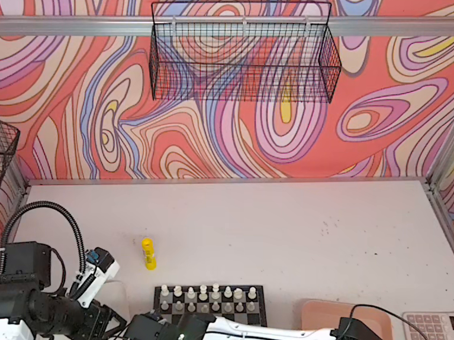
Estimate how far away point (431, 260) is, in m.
1.084
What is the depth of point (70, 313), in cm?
65.0
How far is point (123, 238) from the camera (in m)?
1.109
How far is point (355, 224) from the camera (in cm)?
114.3
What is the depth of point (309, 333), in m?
0.538
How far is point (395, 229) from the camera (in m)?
1.135
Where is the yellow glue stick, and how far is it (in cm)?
(147, 243), 98.5 cm
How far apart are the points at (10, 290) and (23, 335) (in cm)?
6.2
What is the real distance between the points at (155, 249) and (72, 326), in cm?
46.5
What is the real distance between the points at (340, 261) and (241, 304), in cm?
29.6
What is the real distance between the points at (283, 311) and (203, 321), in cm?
39.6
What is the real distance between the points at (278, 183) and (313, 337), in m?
0.787
